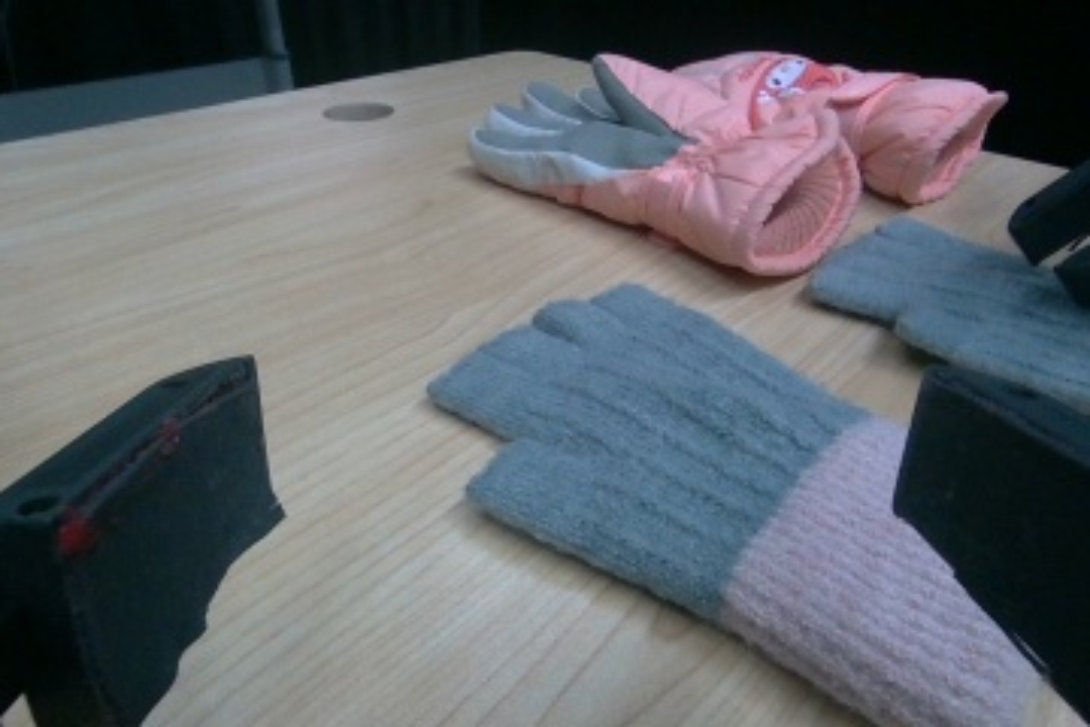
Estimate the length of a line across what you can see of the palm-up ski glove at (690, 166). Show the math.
Real size ≈ 19.8 cm
Opposite edges: (488, 115), (855, 208)
Size in the image = √((855 − 488)² + (208 − 115)²) = 379 px
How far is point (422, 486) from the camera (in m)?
0.177
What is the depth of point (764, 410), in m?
0.184
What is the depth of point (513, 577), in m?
0.154
